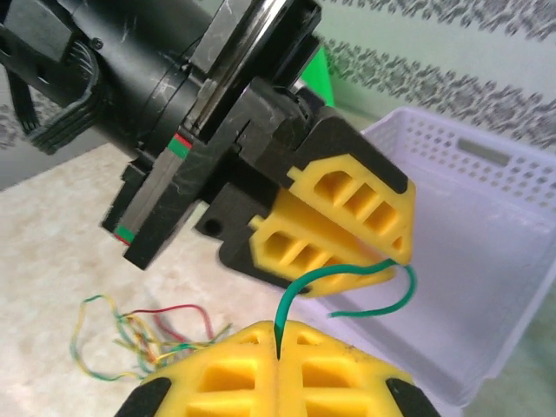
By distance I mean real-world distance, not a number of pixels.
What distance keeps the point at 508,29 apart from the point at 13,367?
27.68 inches

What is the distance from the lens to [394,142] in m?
0.52

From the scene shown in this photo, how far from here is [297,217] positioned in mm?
113

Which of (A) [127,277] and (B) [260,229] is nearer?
(B) [260,229]

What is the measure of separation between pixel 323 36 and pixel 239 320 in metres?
0.56

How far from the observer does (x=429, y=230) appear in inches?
16.98

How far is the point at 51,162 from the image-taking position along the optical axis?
631mm

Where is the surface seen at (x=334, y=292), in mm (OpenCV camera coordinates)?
(21, 31, 130)

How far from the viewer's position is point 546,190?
1.343 ft

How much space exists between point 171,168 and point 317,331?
0.197 feet

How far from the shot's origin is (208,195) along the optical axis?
0.11 meters

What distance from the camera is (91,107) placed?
3.76 inches

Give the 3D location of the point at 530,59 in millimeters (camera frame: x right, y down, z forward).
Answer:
(326, -198, 437)

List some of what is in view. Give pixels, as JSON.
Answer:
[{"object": "thin green wire", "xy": [291, 291]}]

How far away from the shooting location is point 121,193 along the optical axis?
10.7 centimetres

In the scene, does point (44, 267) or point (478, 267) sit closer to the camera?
point (478, 267)

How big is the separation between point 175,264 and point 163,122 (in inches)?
14.05

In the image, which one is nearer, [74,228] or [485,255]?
[485,255]
